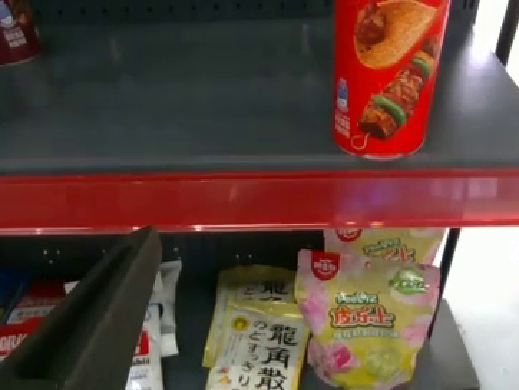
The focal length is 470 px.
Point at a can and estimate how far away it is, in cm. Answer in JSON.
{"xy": [387, 30], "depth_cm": 25.4}
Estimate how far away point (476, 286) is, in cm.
154.9
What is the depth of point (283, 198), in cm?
31.7
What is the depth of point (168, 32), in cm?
51.4
